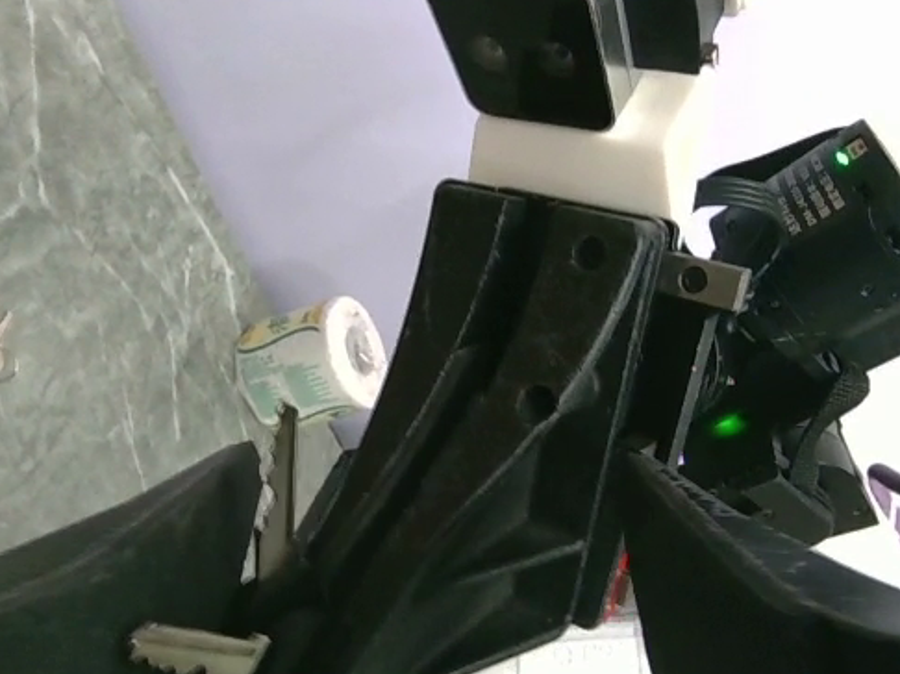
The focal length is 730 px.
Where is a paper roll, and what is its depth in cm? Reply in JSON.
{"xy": [315, 358], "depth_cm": 57.7}
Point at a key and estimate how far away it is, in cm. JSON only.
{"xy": [184, 652], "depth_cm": 10.8}
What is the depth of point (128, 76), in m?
0.569
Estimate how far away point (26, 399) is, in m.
0.416
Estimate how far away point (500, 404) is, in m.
0.146
